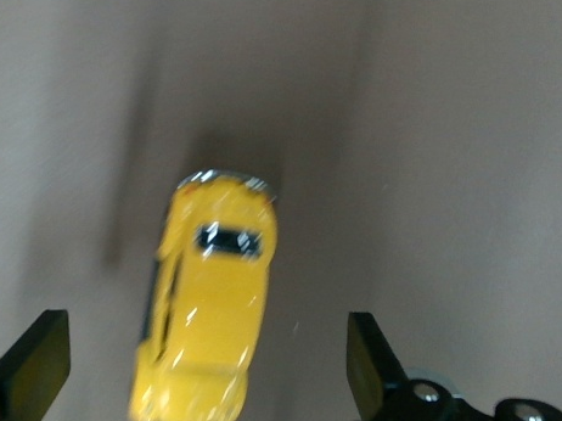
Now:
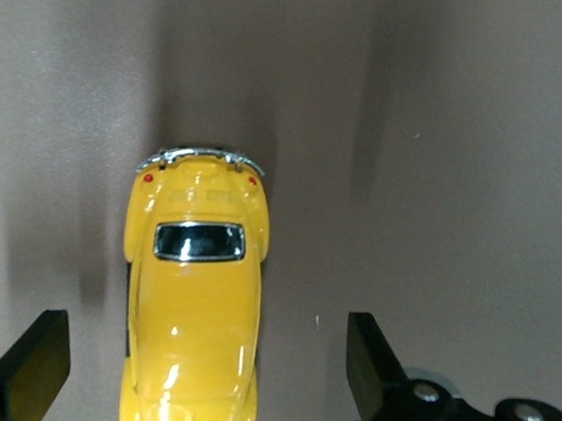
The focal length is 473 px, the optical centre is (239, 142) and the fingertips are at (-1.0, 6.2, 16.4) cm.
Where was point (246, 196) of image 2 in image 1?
[263, 212]
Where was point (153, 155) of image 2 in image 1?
[190, 175]
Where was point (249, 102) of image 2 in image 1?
[267, 144]
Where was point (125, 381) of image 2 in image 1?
[142, 359]
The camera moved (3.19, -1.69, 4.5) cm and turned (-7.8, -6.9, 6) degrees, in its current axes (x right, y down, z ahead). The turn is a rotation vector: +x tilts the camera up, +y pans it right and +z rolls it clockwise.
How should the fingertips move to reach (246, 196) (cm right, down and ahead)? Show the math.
Same point in image 1: (263, 212)
Lens distortion: small
With the camera's turn undone = (263, 212) rotated by (7.8, 6.9, -6) degrees = (324, 142)
Shift in x = 324 − 246 = 78 px
Pixels from centre = 324 − 239 = 85 px
Depth = (focal length × move right − pixels from centre × move ahead) ÷ shift = (473 × 3.19 − 85 × 4.5) ÷ 78 = (1508.87 − 382.5) ÷ 78 = 1126.37 ÷ 78 = 14.4 cm
Right of the camera = (x − centre x) × depth ÷ focal length = (246 − 239) × 14.4 ÷ 473 = 0.2 cm
Down from the camera = (y − centre y) × depth ÷ focal length = (196 − 142) × 14.4 ÷ 473 = 1.6 cm
From the fingertips = (right, down, depth) − fingertips = (0.2, 1.6, 14.4) − (-1.0, 6.2, 16.4) = (1.2, -4.6, -2.0) cm
Would closing now pinch that exact spot? no
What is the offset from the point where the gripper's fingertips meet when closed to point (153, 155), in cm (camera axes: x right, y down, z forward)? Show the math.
Same point in image 1: (190, 175)
Lens distortion: small
With the camera's turn undone = (190, 175) rotated by (7.8, 6.9, -6) degrees = (247, 112)
Shift in x = 247 − 153 = 94 px
Pixels from centre = 247 − 239 = 8 px
Depth = (focal length × move right − pixels from centre × move ahead) ÷ shift = (473 × 3.19 − 8 × 4.5) ÷ 94 = (1508.87 − 36) ÷ 94 = 1472.87 ÷ 94 = 15.7 cm
Right of the camera = (x − centre x) × depth ÷ focal length = (153 − 239) × 15.7 ÷ 473 = -2.9 cm
Down from the camera = (y − centre y) × depth ÷ focal length = (155 − 142) × 15.7 ÷ 473 = 0.4 cm
From the fingertips = (right, down, depth) − fingertips = (-2.9, 0.4, 15.7) − (-1.0, 6.2, 16.4) = (-1.9, -5.8, -0.7) cm
Would closing now pinch that exact spot? no
